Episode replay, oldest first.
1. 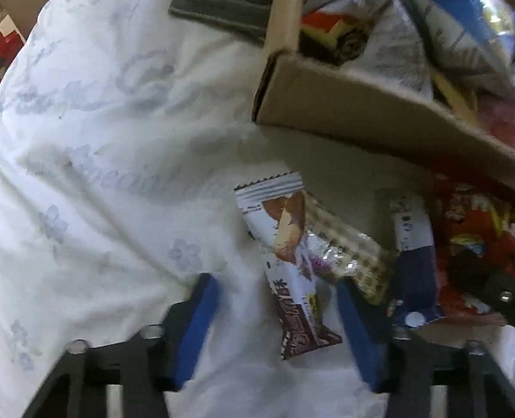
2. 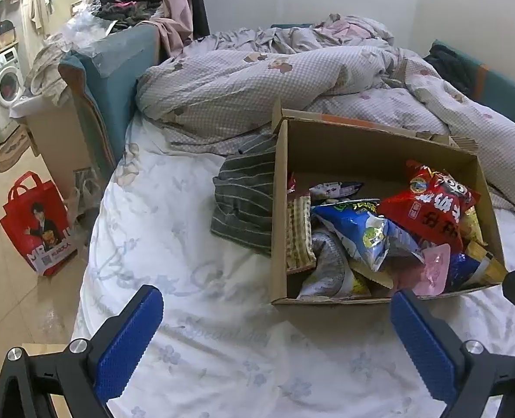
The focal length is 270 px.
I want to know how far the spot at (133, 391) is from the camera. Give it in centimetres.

About 20.5 centimetres from the camera.

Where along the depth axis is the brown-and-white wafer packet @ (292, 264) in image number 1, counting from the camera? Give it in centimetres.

It's about 10.7 centimetres away.

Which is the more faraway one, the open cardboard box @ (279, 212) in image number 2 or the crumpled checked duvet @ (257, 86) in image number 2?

the crumpled checked duvet

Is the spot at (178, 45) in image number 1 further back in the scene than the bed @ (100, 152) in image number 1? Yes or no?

Yes

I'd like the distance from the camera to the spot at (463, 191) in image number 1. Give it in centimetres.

About 10.3 centimetres from the camera.

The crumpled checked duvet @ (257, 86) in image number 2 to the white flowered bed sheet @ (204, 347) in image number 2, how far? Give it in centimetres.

Best guess: 41.9 centimetres.

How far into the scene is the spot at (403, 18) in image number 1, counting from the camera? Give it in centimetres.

7.9 centimetres from the camera.

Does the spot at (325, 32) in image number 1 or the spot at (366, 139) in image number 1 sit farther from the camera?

The spot at (366, 139) in image number 1, I'd say.

